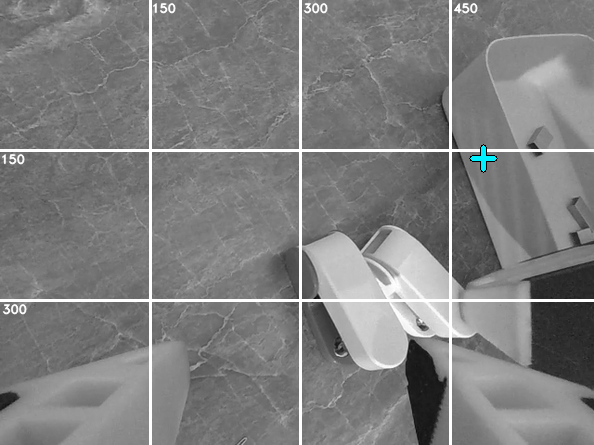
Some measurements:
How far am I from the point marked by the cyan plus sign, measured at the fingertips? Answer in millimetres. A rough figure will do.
around 196 millimeters
